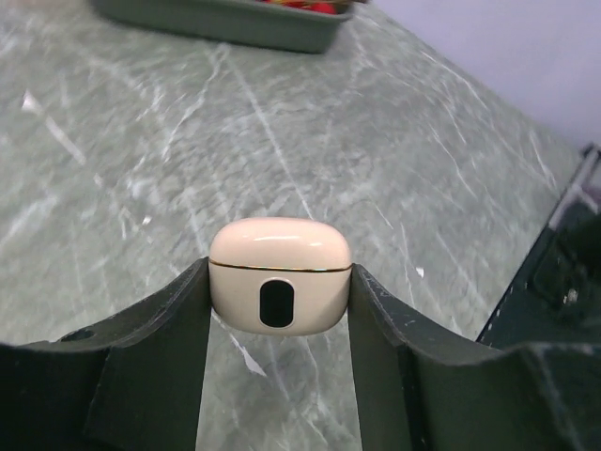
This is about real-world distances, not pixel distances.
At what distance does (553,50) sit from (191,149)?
582 millimetres

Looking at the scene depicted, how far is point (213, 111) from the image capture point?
0.388 meters

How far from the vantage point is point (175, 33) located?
44.2 cm

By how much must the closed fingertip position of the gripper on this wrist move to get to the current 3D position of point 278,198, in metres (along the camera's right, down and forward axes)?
(-0.014, -0.045, 0.195)

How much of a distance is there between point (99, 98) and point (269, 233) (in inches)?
12.40

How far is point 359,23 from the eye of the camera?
24.20 inches

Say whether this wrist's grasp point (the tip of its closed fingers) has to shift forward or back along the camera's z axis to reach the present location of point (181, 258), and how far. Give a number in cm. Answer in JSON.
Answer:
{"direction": "forward", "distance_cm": 13.3}

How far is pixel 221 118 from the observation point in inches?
15.16

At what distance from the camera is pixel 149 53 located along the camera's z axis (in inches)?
16.25

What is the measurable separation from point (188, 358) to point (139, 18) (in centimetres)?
44.3

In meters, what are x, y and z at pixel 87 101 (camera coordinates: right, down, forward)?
(-0.201, -0.119, 0.345)

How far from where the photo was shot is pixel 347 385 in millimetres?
263

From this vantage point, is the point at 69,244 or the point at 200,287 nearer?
the point at 200,287

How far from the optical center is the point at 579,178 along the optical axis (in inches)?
20.84

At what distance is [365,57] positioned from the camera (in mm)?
552

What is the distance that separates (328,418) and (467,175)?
0.340 m

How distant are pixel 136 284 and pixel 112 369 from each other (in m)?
0.216

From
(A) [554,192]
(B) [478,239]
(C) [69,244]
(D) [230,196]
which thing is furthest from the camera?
(A) [554,192]

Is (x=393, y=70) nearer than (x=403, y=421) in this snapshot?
No

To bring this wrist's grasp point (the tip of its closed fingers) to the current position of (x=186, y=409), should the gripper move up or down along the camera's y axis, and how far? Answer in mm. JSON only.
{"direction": "down", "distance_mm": 34}

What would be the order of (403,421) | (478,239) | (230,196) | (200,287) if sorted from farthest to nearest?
(478,239)
(230,196)
(200,287)
(403,421)

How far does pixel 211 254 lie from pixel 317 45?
1.466 feet

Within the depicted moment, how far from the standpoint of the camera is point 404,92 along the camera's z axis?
1.721 ft

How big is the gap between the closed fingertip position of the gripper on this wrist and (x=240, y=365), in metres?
0.131

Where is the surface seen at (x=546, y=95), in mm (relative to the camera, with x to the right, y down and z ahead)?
(409, -220, 602)

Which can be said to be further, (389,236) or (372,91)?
(372,91)

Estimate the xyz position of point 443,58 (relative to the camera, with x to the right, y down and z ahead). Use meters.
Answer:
(0.251, -0.294, 0.633)
